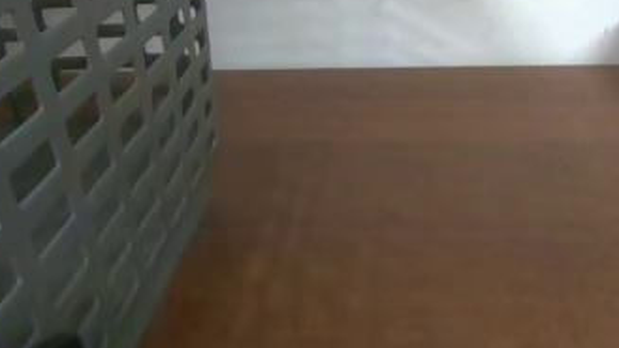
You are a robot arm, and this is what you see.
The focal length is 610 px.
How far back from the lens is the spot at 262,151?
about 510 mm

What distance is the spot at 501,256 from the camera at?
about 363 mm

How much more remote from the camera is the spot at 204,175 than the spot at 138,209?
about 105 mm

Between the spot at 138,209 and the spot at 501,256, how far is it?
about 208 mm

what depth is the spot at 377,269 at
about 370 mm

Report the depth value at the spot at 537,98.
about 528 mm

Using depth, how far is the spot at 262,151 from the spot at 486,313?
about 245 mm

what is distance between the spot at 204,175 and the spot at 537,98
about 303 mm

